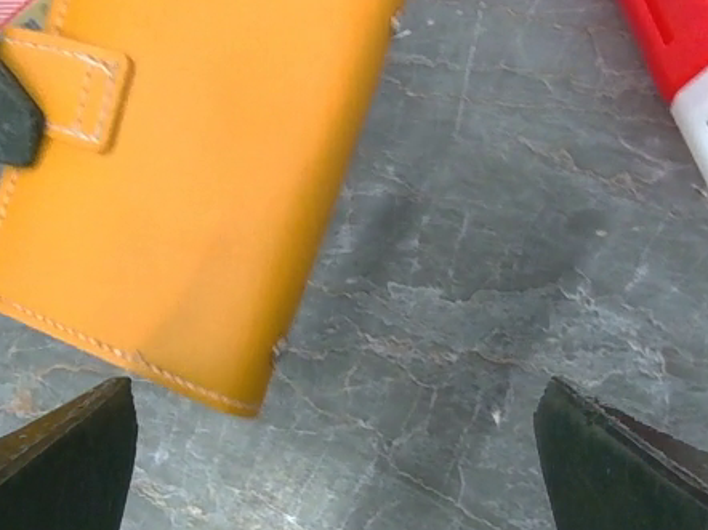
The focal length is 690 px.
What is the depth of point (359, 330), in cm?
25.1
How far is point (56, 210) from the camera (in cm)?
15.0
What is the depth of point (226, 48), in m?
0.14
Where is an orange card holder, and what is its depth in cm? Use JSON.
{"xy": [197, 69], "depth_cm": 14.2}
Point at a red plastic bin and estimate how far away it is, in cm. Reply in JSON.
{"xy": [687, 26], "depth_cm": 22.3}
